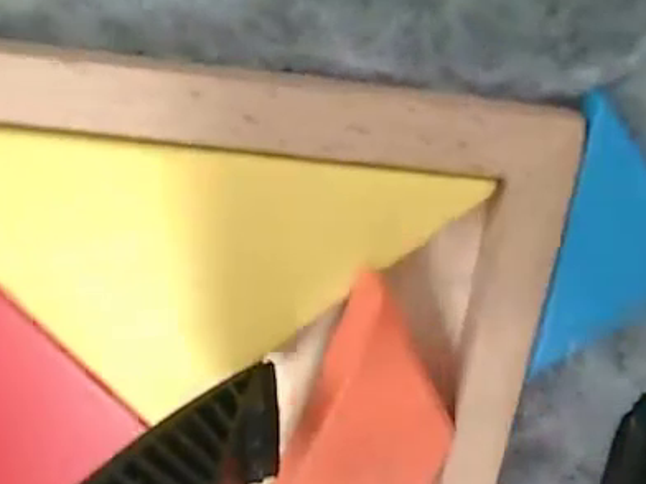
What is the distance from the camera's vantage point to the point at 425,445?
0.407ft

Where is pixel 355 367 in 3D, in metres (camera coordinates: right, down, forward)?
(0.005, 0.020, 0.116)

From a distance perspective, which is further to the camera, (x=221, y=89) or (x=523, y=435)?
(x=523, y=435)

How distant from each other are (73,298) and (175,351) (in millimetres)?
18

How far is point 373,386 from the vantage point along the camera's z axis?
11.8 cm

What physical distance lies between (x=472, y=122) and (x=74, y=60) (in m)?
0.056

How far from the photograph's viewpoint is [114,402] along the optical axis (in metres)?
0.125

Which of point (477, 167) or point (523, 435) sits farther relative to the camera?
point (523, 435)

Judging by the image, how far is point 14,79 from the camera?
0.105m

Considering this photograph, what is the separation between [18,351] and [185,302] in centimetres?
2.9

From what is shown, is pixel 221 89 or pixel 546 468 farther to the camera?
pixel 546 468

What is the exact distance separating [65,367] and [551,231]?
0.081 metres

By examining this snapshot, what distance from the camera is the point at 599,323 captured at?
0.390 feet

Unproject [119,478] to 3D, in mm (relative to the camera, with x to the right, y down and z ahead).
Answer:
(-26, 30, 95)

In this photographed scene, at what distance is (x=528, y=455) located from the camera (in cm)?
13.6

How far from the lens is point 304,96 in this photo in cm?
10.5

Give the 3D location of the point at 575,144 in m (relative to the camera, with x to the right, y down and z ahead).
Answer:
(0.036, -0.014, 0.107)

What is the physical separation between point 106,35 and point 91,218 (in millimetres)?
27

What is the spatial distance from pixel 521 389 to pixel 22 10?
10.1 centimetres

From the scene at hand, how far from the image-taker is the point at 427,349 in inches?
5.02

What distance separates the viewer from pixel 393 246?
0.114 meters
